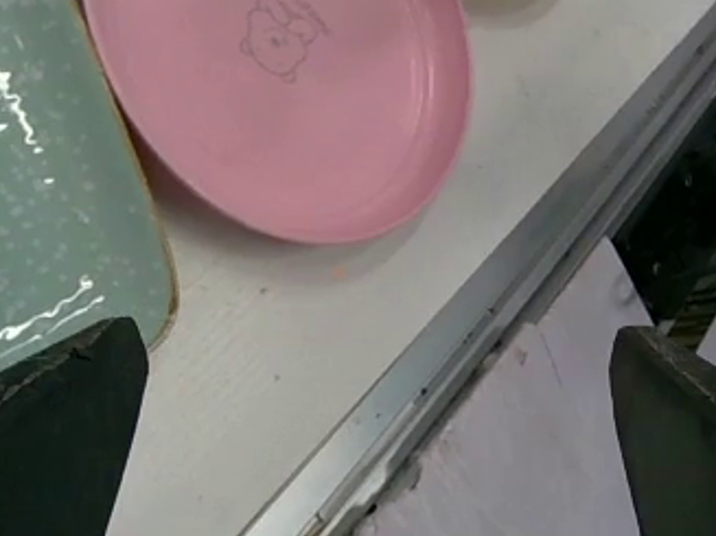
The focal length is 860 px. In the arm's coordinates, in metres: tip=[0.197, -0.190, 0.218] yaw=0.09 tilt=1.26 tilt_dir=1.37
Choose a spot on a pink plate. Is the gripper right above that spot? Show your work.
Pink plate: pixel (279, 20)
Where the gripper would land: (13, 409)
Offset right in the image: about 0.094 m
Offset up in the image: about 0.181 m
Image right, in the arm's axes = (cos(yaw), sin(yaw)) = (cos(0.09), sin(0.09)) = (0.996, 0.090)
Image up, in the arm's axes = (-sin(yaw), cos(yaw)) = (-0.090, 0.996)
Move = offset right * image right + offset up * image up = 0.094 * (0.996, 0.090) + 0.181 * (-0.090, 0.996) = (0.077, 0.189) m
Target = tip + move = (0.197, -0.190) + (0.077, 0.189) = (0.274, -0.001) m
Distance to move = sqrt(0.077^2 + 0.189^2) = 0.204 m
Lined up (within 0.02 m)? 0.204 >= 0.02, so no
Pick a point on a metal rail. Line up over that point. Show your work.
Metal rail: pixel (443, 348)
Where the gripper would land: (13, 409)
Offset right in the image: about 0.204 m
Offset up in the image: about 0.042 m
Image right, in the arm's axes = (cos(yaw), sin(yaw)) = (cos(0.09), sin(0.09)) = (0.996, 0.090)
Image up, in the arm's axes = (-sin(yaw), cos(yaw)) = (-0.090, 0.996)
Move = offset right * image right + offset up * image up = 0.204 * (0.996, 0.090) + 0.042 * (-0.090, 0.996) = (0.199, 0.060) m
Target = tip + move = (0.197, -0.190) + (0.199, 0.060) = (0.396, -0.130) m
Distance to move = sqrt(0.199^2 + 0.060^2) = 0.208 m
Lined up to begin with (within 0.02 m)? 0.208 >= 0.02, so no
